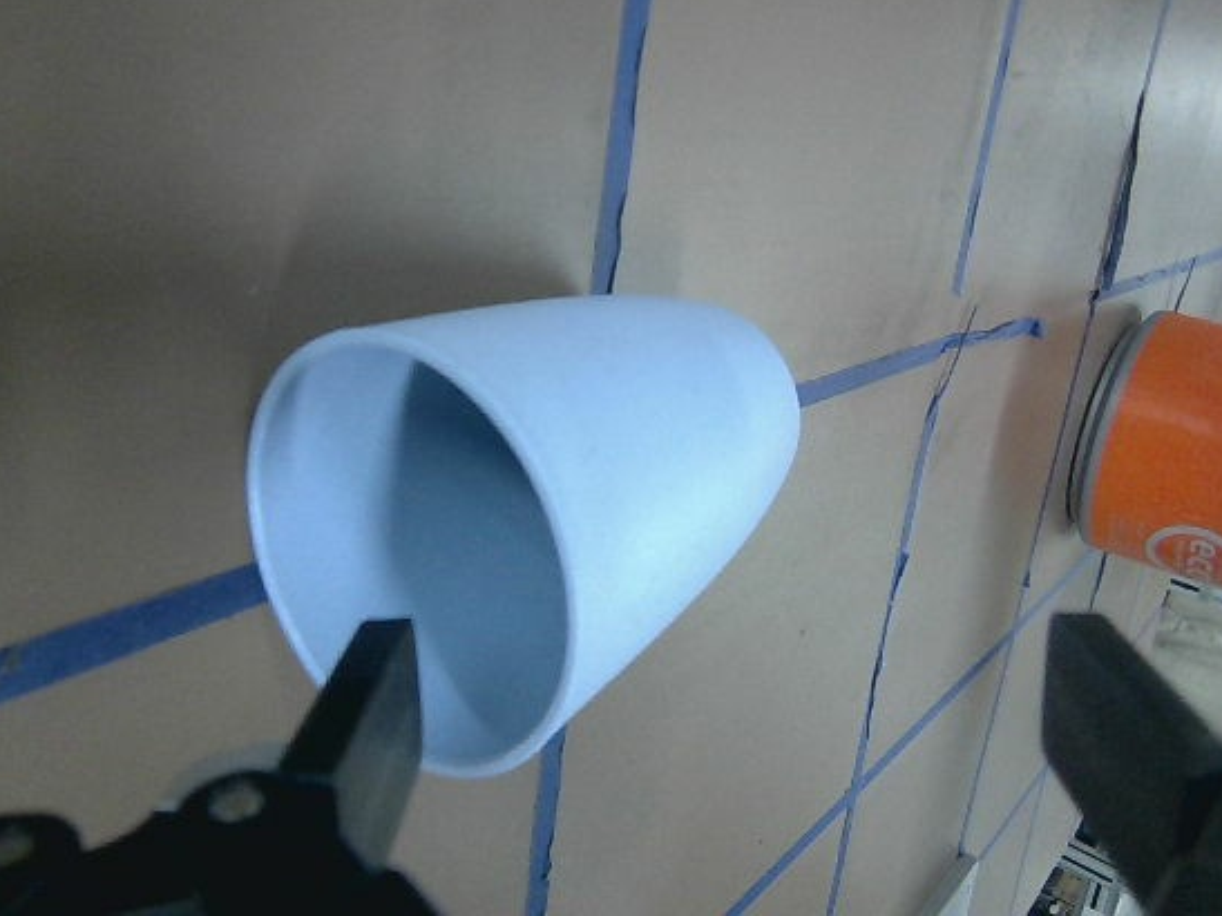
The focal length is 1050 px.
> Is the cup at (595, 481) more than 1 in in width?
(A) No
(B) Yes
B
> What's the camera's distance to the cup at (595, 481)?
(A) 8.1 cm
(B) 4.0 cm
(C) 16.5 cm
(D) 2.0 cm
C
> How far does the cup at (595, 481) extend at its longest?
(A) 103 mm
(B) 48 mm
A
